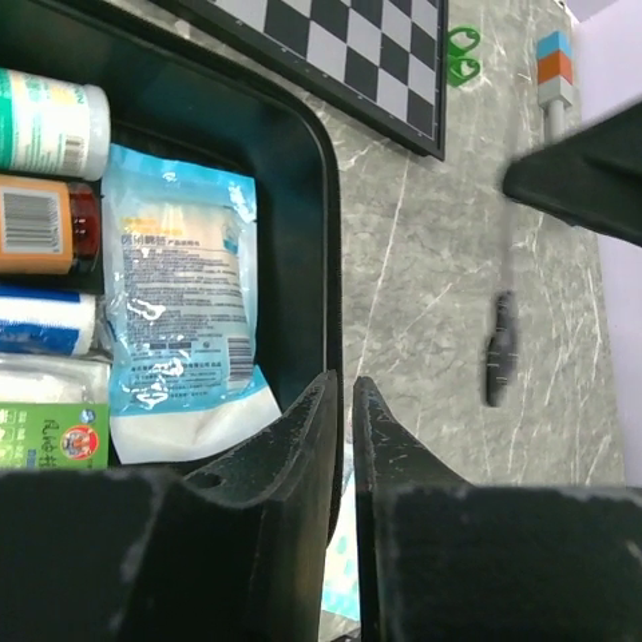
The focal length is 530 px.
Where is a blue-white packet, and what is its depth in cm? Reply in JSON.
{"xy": [190, 395], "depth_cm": 28.4}
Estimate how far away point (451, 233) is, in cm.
51.0
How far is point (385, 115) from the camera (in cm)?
43.4
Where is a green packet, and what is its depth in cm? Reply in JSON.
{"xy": [0, 435], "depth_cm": 21.7}
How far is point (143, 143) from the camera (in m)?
0.304
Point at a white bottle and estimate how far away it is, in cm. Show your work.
Pixel: (7, 119)
Endpoints: (17, 170), (27, 74)
Size in pixels = sqrt((27 - 17)**2 + (170 - 74)**2) = 97 px
Actual size ~ 4.2 cm
Distance = focal length * actual size / size in pixels = 530 * 4.2 / 97 = 22.9 cm
